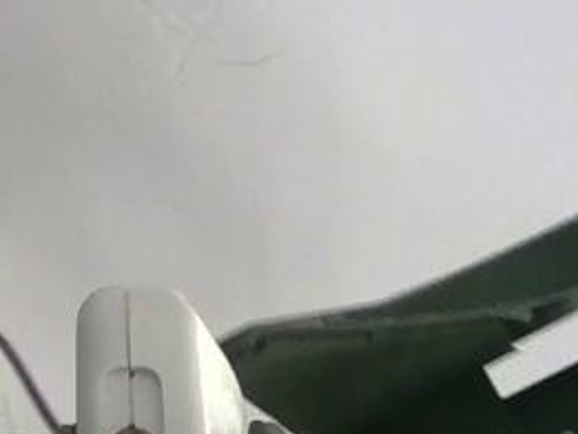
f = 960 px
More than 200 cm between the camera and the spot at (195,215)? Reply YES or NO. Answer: NO
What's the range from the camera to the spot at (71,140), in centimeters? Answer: Depth: 73.4 cm.
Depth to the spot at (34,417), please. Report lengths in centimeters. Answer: That's 85.8 cm.
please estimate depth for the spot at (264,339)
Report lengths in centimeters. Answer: Its depth is about 19.9 cm.
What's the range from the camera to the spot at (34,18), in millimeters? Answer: The spot at (34,18) sits about 693 mm away.
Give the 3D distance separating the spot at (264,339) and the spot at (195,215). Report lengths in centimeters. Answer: Approximately 57.4 cm.
